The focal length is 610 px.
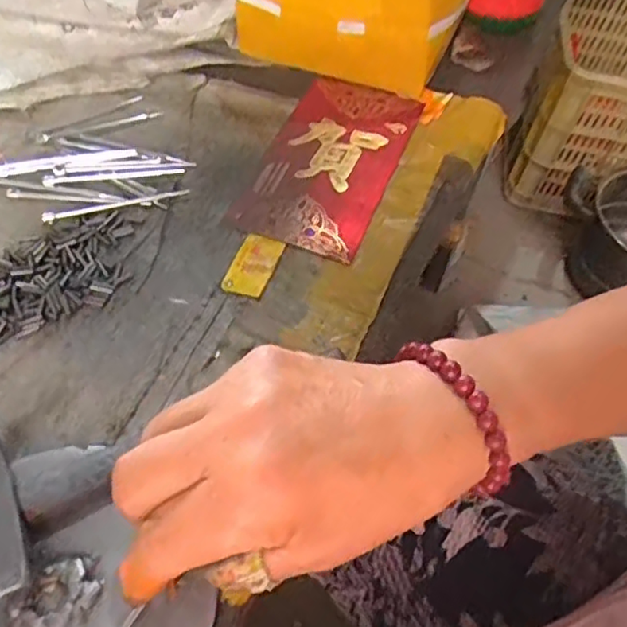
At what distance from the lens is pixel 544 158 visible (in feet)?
3.848

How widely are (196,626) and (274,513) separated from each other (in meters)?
0.084

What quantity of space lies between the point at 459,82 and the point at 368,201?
165 millimetres

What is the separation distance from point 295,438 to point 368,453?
2.7 centimetres

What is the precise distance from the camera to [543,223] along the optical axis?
1213 millimetres

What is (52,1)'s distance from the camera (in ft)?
1.740

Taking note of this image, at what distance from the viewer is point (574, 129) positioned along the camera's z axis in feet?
3.631

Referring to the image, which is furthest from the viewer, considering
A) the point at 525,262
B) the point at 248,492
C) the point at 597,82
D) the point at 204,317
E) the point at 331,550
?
the point at 525,262

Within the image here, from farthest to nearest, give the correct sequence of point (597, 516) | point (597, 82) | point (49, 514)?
point (597, 82)
point (597, 516)
point (49, 514)

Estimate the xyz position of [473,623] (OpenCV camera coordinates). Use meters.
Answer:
(0.105, 0.202, 0.401)

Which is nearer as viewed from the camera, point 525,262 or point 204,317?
point 204,317

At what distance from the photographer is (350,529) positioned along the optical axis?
0.218m

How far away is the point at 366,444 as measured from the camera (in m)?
0.213

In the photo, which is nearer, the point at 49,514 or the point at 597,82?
the point at 49,514

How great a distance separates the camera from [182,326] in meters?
0.340

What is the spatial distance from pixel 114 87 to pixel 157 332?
23.2cm

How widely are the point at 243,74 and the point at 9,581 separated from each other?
38.4 centimetres

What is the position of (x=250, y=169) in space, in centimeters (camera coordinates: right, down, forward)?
(-4.3, -9.7, 41.6)

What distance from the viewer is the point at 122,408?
309 mm

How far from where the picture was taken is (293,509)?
199 millimetres

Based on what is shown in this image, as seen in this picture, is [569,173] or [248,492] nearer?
[248,492]

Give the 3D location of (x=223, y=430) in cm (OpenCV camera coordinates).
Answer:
(-3.0, 3.9, 20.8)

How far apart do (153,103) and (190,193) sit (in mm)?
101
